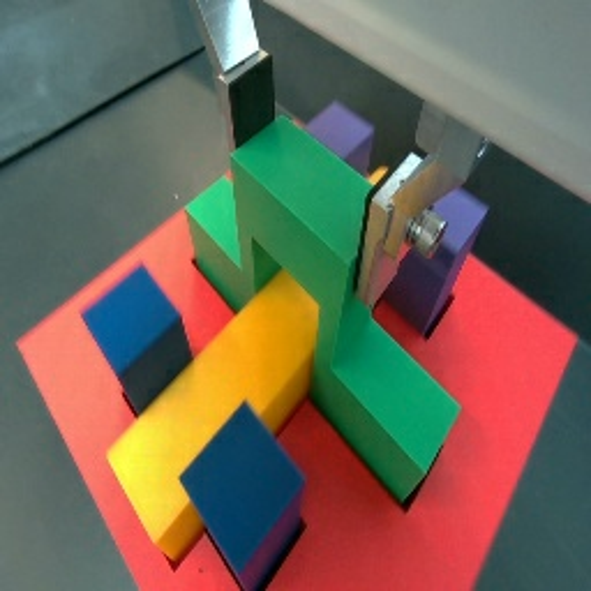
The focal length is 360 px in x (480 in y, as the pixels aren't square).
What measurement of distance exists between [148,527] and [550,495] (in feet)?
0.765

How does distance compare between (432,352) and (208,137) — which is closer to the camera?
(432,352)

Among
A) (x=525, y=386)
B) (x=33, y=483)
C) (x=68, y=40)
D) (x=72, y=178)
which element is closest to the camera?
(x=525, y=386)

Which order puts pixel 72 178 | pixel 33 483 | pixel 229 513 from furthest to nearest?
pixel 72 178, pixel 33 483, pixel 229 513

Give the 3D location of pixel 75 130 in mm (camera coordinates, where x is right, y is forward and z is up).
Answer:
(-227, 379, 131)

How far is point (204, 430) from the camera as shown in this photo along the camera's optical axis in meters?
0.153

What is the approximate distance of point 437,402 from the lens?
0.147 metres

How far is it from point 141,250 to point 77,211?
13.7 centimetres

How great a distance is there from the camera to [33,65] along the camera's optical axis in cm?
36.2

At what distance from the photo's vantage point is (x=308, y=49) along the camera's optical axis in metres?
0.352

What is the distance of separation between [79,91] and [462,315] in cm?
40.8

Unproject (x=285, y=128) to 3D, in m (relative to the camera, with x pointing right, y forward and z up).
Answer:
(-0.002, 0.142, 0.049)

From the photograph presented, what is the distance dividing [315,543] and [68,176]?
1.110ft

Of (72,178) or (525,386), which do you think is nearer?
(525,386)

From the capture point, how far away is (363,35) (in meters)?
0.071

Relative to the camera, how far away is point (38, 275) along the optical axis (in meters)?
0.292

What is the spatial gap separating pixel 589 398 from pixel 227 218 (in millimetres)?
264

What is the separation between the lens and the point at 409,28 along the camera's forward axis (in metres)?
0.065

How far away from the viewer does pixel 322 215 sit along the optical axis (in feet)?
0.396

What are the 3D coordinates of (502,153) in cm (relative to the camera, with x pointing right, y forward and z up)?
(15.6, 26.2, 7.8)

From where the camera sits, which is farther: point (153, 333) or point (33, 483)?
point (33, 483)

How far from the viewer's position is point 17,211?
0.324 metres

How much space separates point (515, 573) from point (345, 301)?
177 millimetres
